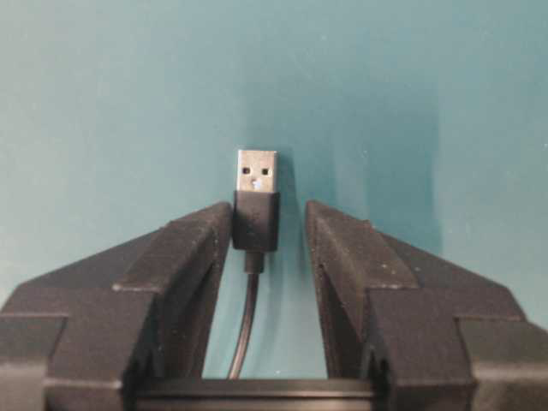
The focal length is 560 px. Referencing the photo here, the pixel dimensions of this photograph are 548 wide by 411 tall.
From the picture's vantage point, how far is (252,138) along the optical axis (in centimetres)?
15.3

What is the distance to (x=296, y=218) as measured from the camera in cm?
16.0

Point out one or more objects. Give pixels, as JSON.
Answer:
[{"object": "USB plug", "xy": [257, 170]}]

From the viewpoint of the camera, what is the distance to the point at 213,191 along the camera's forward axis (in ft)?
0.510
